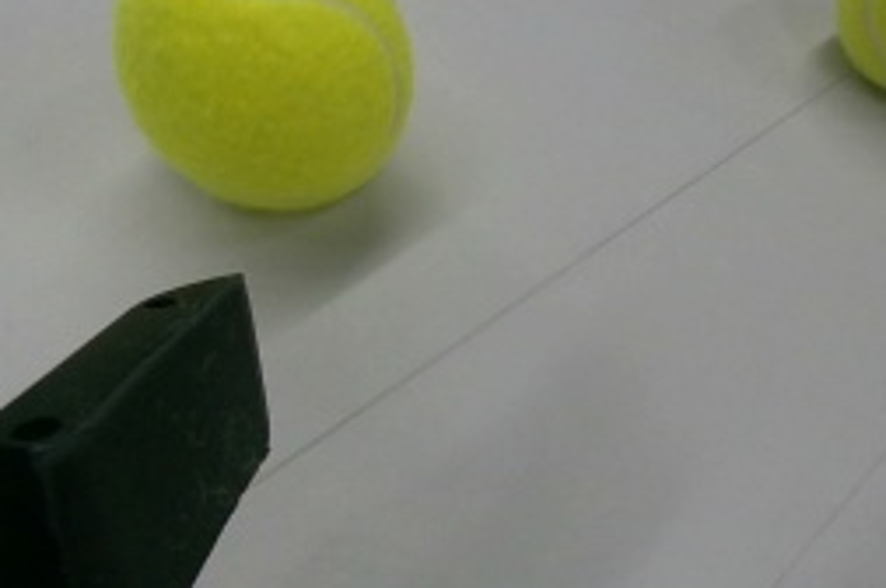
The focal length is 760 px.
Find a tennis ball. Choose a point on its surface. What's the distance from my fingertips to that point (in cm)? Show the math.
Where the fingertips would meet: at (579, 345), depth: about 10.8 cm
Tennis ball: at (260, 40), depth: about 15.0 cm
Ahead = object depth - fingertip depth = 15.0 - 10.8 = 4.2 cm
Right of the fingertips: about -6.1 cm
Down from the fingertips: about -6.2 cm
Total distance = sqrt(ahead^2 + right^2 + down^2) = sqrt(4.2^2 + (-6.1)^2 + (-6.2)^2) = 9.7 cm
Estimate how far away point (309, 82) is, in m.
0.156
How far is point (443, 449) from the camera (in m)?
0.172
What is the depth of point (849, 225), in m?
0.234
